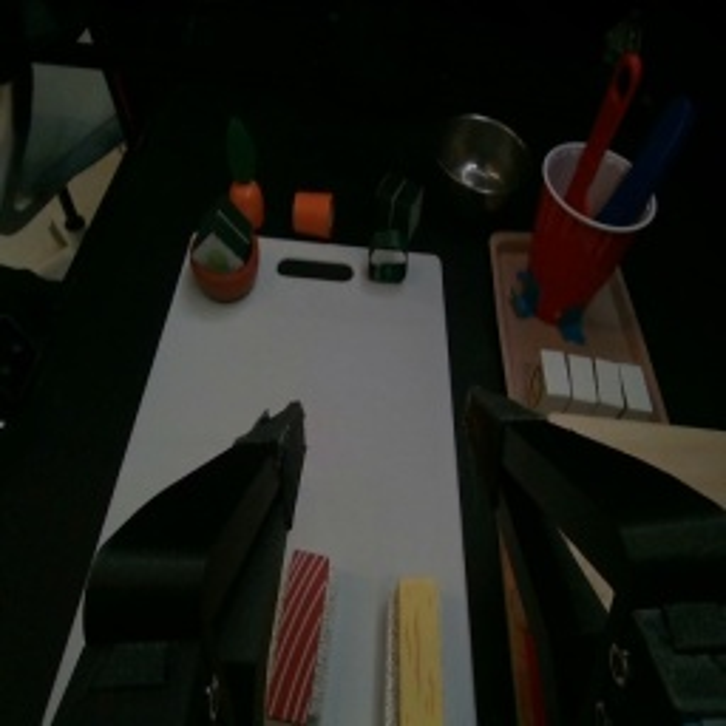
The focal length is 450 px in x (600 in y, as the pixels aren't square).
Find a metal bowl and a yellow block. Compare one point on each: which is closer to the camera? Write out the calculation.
Metal bowl: pixel (486, 160), depth ≈ 57.0 cm
Yellow block: pixel (421, 611), depth ≈ 29.0 cm
Compare the depths: 29.0 < 57.0
Answer: yellow block
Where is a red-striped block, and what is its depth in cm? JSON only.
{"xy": [290, 690], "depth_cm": 26.0}
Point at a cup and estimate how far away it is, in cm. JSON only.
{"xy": [574, 256], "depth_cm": 40.4}
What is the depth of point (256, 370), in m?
0.410
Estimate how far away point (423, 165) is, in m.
0.595
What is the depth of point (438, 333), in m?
0.453
